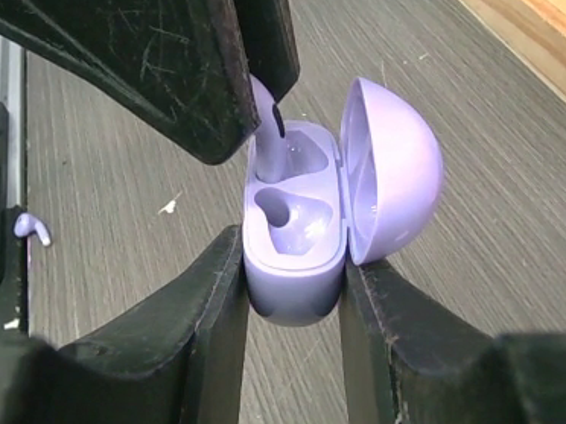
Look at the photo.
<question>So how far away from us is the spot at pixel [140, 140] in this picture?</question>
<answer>47.0cm.</answer>
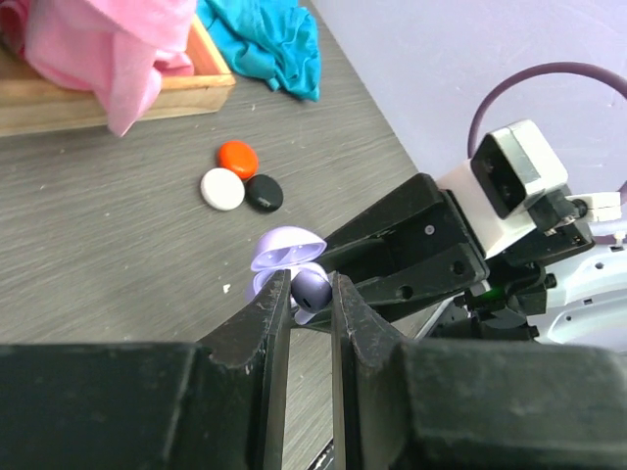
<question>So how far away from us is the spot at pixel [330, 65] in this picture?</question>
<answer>72.3cm.</answer>
